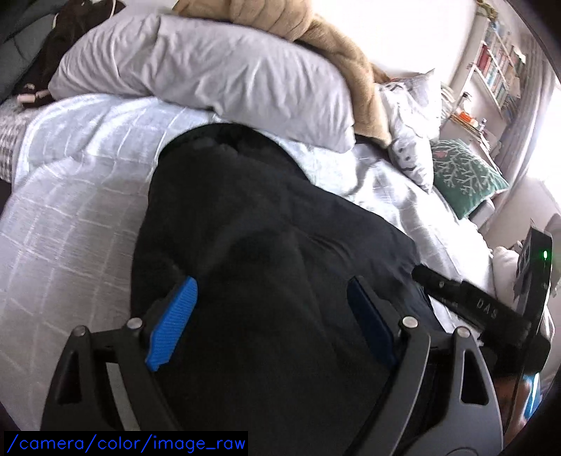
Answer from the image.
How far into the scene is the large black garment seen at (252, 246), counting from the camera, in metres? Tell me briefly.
Maybe 0.121 m.
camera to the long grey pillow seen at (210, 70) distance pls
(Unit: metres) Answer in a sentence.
The camera is 0.329 m from the long grey pillow seen at (210, 70).
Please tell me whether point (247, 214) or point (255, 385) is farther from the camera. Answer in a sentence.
That's point (247, 214).
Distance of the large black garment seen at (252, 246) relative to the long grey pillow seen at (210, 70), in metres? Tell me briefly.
Roughly 0.390 m in a straight line.
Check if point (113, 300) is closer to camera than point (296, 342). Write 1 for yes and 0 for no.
0
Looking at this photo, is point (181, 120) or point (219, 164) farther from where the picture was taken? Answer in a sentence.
Point (181, 120) is further away.
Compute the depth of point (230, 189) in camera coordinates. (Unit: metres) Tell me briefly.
0.139 m from the camera.
